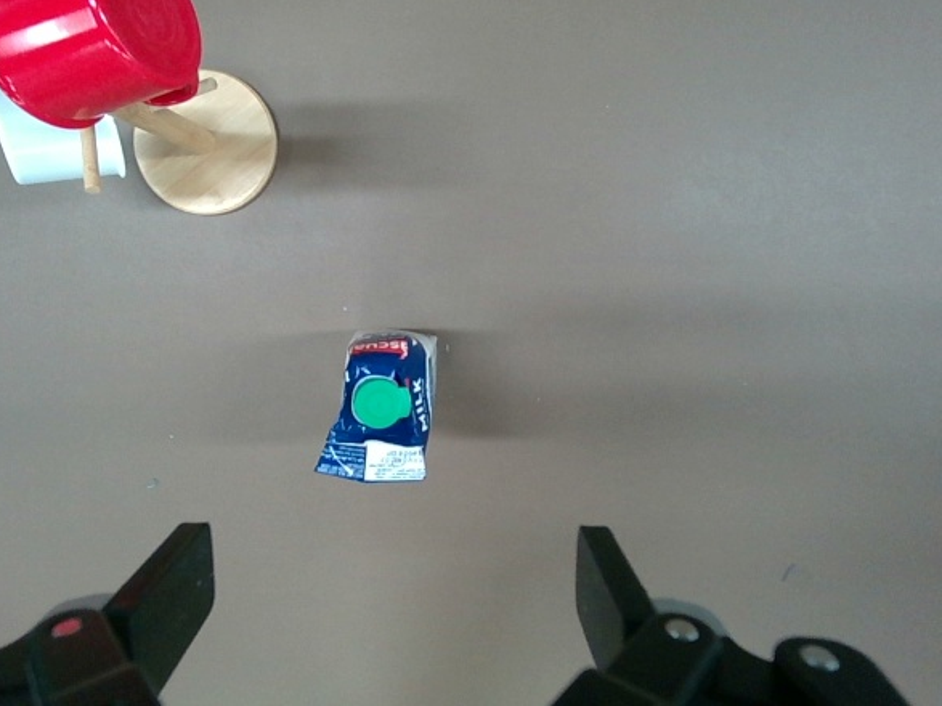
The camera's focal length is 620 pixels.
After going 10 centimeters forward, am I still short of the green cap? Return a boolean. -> True
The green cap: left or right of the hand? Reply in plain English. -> Looks like left.
